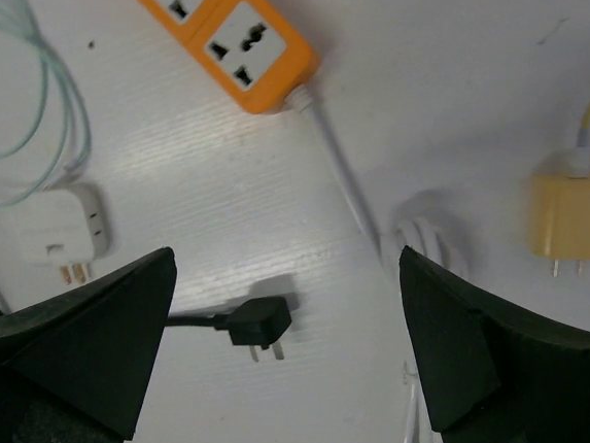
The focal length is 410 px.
To close the sideways distance to the yellow plug at <576, 211>, should the arm shift left or right as seen by the wrist camera?
Right

Asked to hand over the right-hand one of the two as seen in the picture, which would you give, the yellow plug at <576, 211> or the orange power strip at <216, 14>?
The yellow plug

If you cut the photo vertically between the white plug at <59, 222> and the orange power strip at <216, 14>, would the orange power strip at <216, 14> be on the left-hand piece?
No

